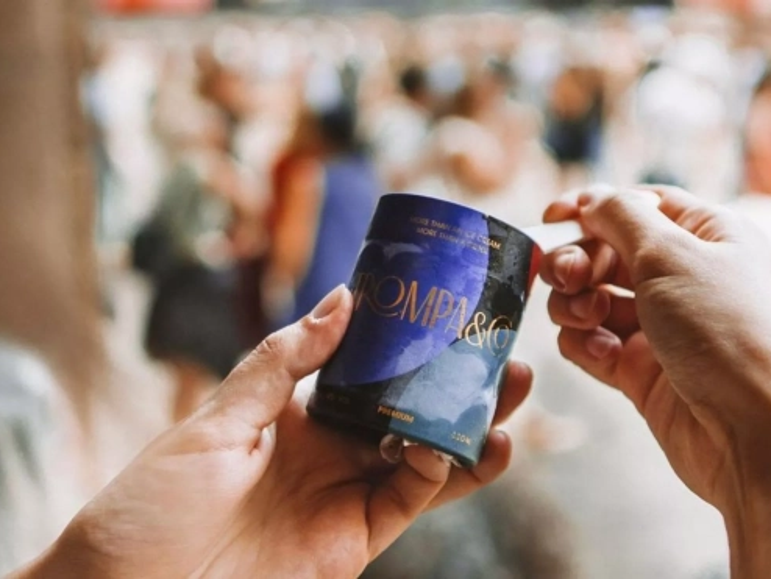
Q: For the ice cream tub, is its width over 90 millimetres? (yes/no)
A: No
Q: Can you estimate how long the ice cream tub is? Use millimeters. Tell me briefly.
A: Around 77 millimetres long.
